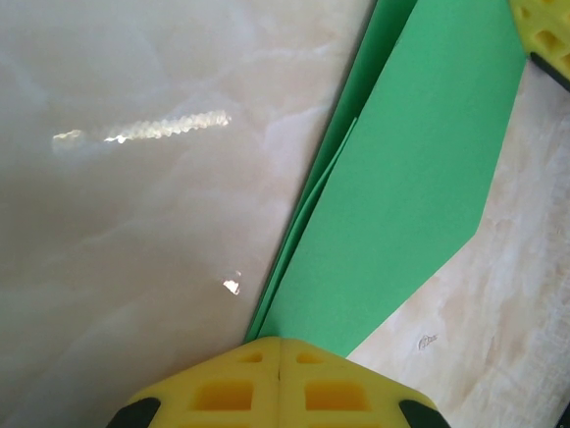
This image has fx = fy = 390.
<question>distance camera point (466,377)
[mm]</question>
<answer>184 mm</answer>
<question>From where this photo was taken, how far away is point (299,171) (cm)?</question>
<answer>9 cm</answer>
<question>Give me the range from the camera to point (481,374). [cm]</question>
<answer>20 cm</answer>
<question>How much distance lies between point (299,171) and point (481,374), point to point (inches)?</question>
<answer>7 in</answer>
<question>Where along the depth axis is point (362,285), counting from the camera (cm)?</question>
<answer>11 cm</answer>
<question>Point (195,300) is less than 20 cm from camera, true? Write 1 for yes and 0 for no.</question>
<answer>1</answer>
